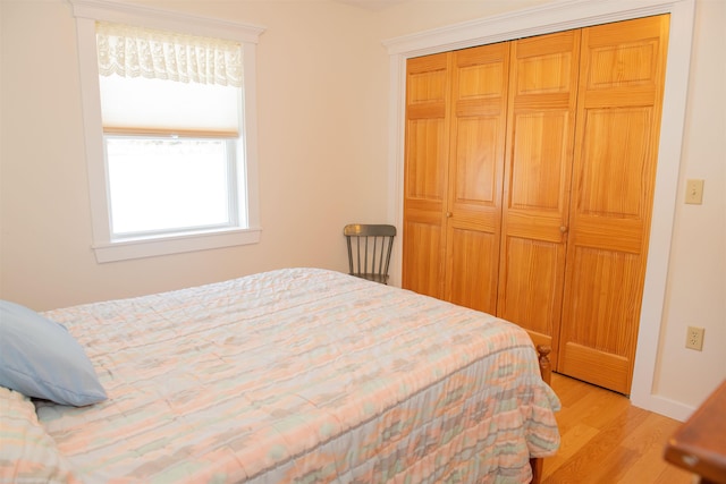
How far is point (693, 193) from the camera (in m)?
2.463
